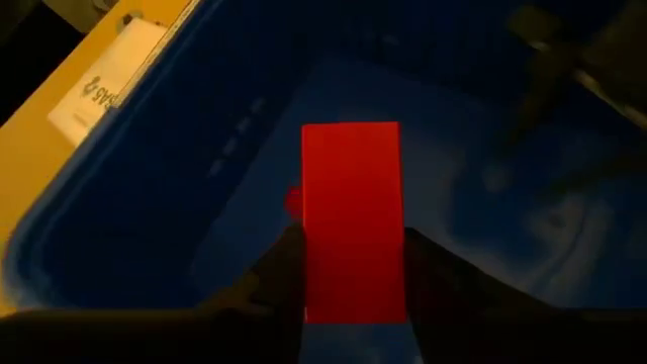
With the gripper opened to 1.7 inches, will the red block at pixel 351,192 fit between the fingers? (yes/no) Yes
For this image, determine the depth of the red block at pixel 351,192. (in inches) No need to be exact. 4
